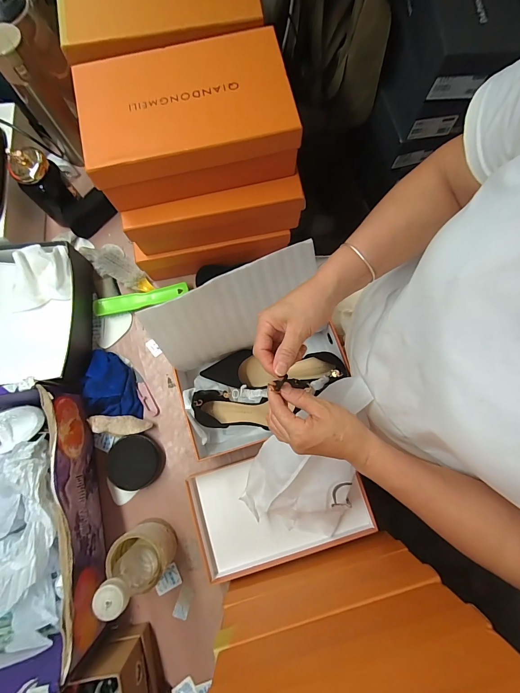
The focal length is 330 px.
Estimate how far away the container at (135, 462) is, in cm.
58.6
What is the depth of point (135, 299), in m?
0.640
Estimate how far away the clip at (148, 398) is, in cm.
62.5
